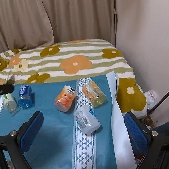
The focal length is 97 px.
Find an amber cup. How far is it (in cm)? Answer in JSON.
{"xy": [94, 94], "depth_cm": 31.8}
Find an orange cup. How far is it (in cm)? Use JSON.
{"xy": [64, 98], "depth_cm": 31.3}
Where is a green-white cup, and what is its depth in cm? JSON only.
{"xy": [9, 101], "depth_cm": 31.7}
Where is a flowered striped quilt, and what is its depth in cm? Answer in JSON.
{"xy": [57, 61], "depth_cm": 90.4}
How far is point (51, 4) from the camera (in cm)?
89.4
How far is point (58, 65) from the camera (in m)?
0.863
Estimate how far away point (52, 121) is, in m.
0.313
